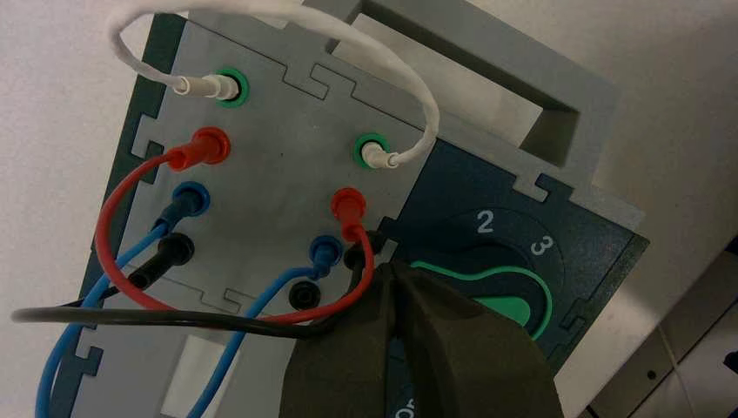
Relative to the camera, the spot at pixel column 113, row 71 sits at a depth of 8 in.
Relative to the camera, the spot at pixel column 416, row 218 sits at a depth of 6 in.
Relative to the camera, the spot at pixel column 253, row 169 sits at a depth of 6 in.
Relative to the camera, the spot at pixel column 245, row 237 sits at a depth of 6 in.
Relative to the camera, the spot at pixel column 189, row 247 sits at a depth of 6 in.
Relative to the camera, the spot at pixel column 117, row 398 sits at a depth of 7 in.
